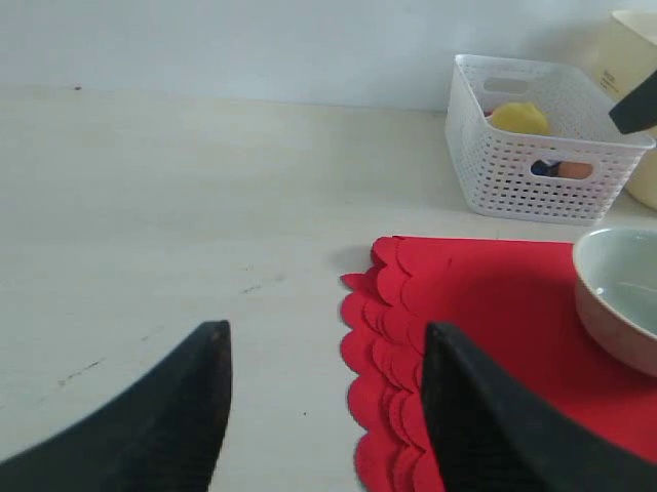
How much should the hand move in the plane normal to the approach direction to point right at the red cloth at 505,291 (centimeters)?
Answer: right 13.6 centimetres / down 11.4 centimetres
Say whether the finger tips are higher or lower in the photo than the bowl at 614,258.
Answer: lower
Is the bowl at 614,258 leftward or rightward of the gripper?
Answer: right
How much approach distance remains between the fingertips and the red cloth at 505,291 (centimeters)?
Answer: 24.7 centimetres
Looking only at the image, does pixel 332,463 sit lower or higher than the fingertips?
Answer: lower
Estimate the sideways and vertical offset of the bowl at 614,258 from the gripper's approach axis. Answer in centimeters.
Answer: right 21.6 centimetres / down 8.8 centimetres
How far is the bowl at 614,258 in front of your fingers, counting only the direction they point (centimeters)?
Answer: 25.1 centimetres
